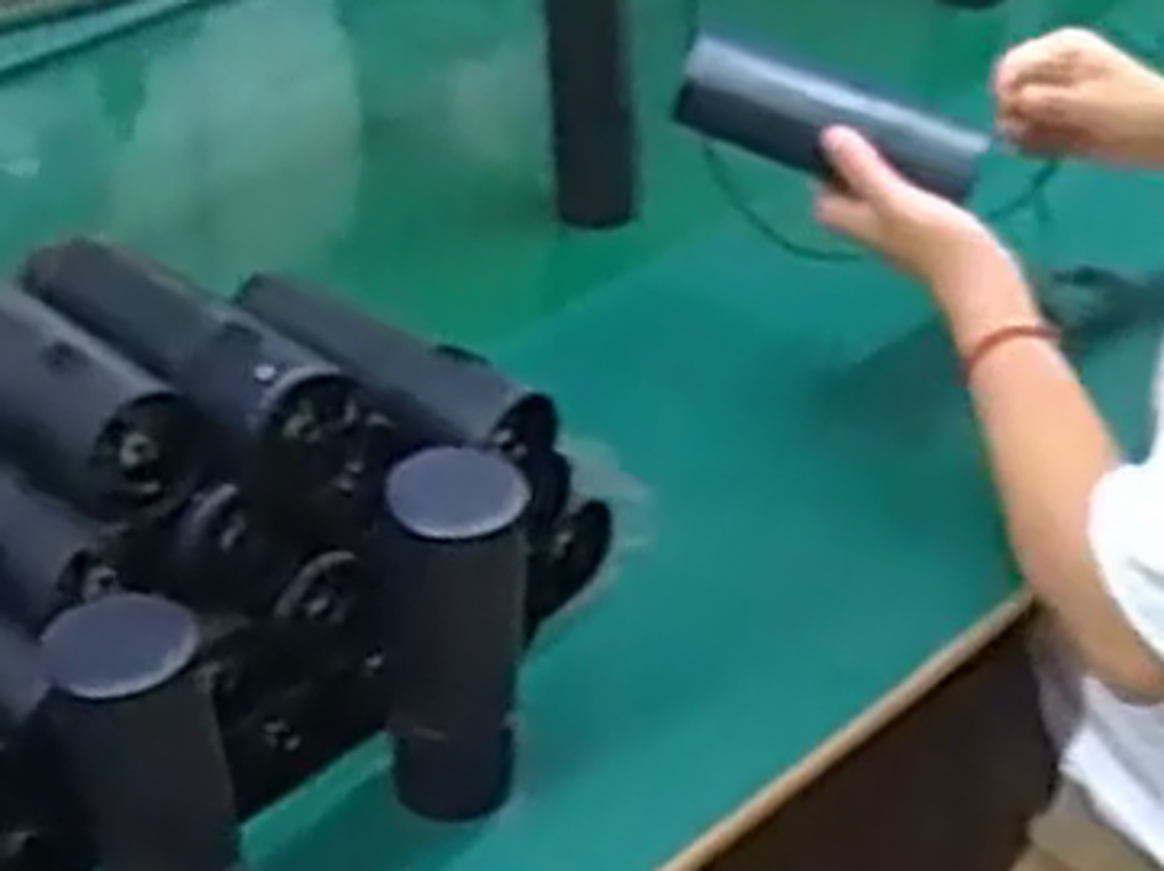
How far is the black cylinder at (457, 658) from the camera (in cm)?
85.2
